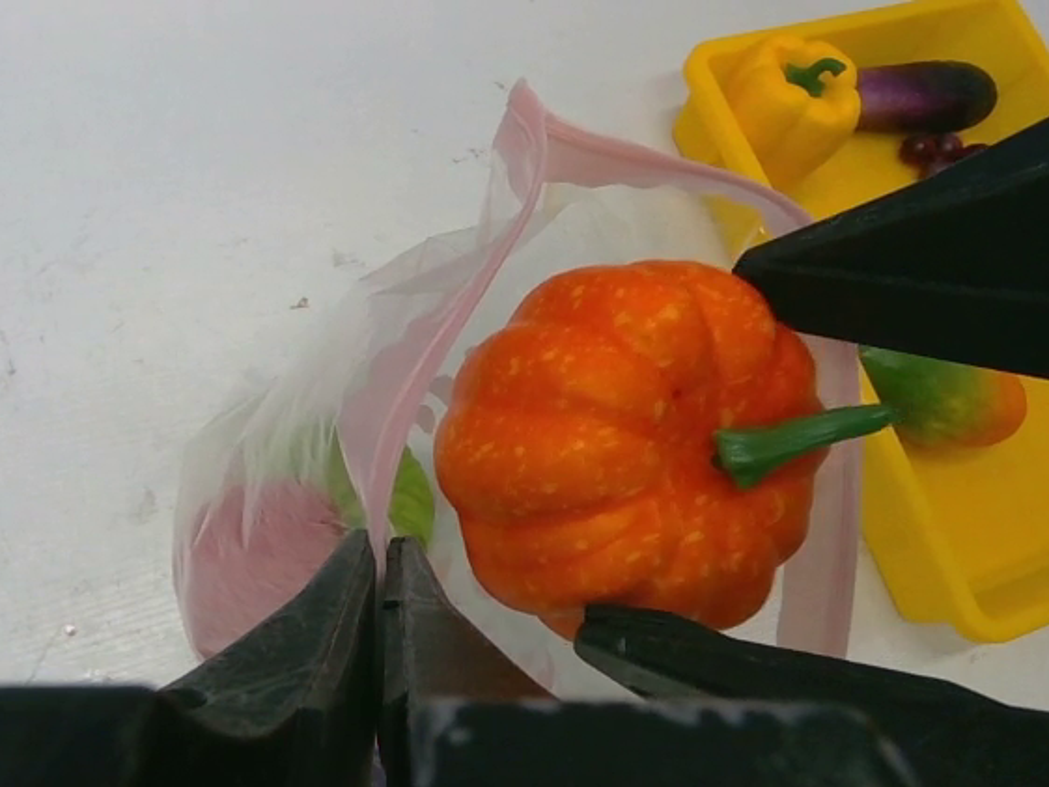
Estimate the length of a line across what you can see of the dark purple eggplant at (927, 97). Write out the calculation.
Real span ≈ 4.3 cm
Edges: (927, 62), (927, 131)
Apparent span = 131 − 62 = 69 px
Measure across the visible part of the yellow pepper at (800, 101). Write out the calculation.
Real span ≈ 7.1 cm
Edges: (745, 131), (855, 72)
Apparent span = √((855 − 745)² + (131 − 72)²) = 125 px
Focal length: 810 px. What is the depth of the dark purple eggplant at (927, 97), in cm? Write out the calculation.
Distance = focal length × real span ÷ apparent span = 810 × 4.3 ÷ 69 = 50.5 cm
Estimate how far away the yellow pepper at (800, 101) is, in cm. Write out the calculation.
Distance = focal length × real span ÷ apparent span = 810 × 7.1 ÷ 125 = 46.0 cm
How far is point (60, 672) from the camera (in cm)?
39.3
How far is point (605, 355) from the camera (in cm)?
14.2
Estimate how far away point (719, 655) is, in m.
0.118
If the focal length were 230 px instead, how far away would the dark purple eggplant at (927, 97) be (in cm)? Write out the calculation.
Distance = focal length × real span ÷ apparent span = 230 × 4.3 ÷ 69 = 14.3 cm
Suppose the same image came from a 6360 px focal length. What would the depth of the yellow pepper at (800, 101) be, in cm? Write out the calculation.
Distance = focal length × real span ÷ apparent span = 6360 × 7.1 ÷ 125 = 361.2 cm
